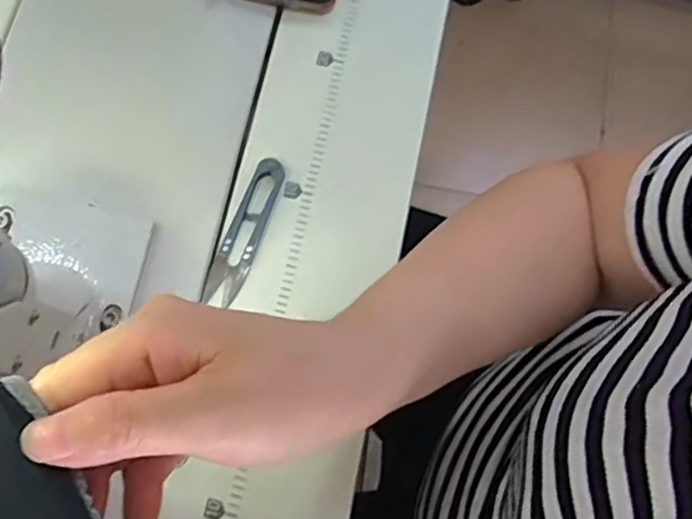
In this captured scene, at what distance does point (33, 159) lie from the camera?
1.258 feet

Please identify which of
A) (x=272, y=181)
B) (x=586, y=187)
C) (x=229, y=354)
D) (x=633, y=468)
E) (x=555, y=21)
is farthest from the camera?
(x=555, y=21)

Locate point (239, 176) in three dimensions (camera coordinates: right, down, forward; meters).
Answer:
(-0.071, -0.055, 0.409)

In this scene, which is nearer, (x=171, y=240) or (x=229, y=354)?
(x=229, y=354)

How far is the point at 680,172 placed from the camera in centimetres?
29.9

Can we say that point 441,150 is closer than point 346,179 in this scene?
No

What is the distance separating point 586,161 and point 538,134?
3.489 ft

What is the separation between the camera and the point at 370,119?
17.09 inches

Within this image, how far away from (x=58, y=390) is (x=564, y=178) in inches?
11.08

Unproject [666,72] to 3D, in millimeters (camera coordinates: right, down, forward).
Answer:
(611, -366, 1336)

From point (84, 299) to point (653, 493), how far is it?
0.293 m

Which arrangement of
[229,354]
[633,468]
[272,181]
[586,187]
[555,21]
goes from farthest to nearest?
[555,21], [272,181], [586,187], [633,468], [229,354]

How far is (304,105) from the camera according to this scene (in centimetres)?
42.6

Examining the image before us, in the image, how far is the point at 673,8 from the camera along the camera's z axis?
1.366 metres

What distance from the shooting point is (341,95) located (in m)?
0.435

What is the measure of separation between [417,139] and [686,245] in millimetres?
179

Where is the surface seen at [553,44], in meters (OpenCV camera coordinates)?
(0.402, -0.428, 1.324)

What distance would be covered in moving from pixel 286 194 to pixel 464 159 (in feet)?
3.382

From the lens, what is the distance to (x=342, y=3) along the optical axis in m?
0.446

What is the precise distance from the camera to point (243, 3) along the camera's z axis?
1.436 ft

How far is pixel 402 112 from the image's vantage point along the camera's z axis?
43.2cm

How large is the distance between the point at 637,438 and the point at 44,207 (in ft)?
1.108

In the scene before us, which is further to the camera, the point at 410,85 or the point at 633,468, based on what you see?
the point at 410,85
